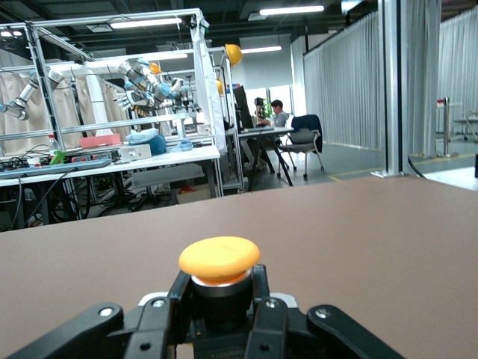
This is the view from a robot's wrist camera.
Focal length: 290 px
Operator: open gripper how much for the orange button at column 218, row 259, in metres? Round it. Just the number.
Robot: 0.03
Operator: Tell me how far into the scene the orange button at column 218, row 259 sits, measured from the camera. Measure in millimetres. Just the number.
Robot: 119
